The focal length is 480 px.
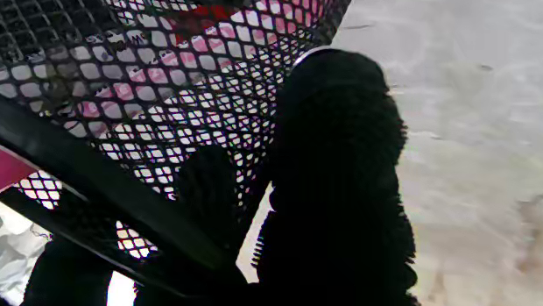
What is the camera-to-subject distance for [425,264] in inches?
12.01

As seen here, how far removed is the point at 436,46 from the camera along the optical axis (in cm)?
15.5

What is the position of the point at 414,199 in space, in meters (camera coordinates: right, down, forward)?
(0.061, 0.021, 0.242)

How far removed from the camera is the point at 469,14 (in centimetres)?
14.0

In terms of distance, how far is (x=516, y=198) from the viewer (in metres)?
0.208

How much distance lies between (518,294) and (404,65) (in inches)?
6.77

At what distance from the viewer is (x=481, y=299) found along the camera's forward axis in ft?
1.023

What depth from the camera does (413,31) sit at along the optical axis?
0.152m

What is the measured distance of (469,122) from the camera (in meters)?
0.179

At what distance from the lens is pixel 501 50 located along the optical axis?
0.147m

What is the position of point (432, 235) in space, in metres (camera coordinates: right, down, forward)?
(0.076, 0.040, 0.267)

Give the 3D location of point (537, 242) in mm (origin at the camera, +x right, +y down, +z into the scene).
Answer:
(104, 36, 230)

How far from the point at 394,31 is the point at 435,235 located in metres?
0.140

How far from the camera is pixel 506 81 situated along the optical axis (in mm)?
157
